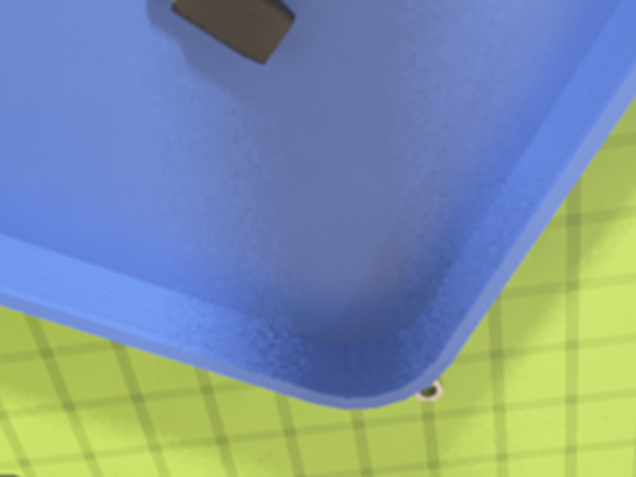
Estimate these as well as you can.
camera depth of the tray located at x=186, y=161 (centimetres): 27.0
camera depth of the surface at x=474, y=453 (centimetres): 34.4
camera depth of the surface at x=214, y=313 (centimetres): 29.6
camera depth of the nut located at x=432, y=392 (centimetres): 32.3
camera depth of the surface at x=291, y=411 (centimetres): 33.1
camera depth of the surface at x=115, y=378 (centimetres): 32.0
